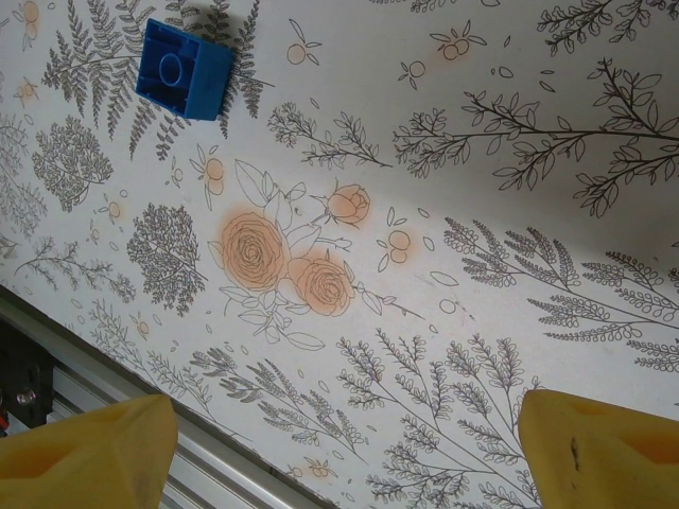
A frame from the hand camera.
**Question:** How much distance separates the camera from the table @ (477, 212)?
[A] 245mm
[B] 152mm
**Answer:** [B]

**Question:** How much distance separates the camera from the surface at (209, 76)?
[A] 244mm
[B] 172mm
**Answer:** [B]

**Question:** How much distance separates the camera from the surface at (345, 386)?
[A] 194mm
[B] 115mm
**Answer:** [A]

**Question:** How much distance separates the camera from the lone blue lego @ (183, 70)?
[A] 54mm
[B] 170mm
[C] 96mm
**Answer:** [B]

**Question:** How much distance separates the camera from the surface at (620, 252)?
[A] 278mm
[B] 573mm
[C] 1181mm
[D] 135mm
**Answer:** [D]

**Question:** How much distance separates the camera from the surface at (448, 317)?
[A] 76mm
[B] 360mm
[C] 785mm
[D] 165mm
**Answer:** [D]

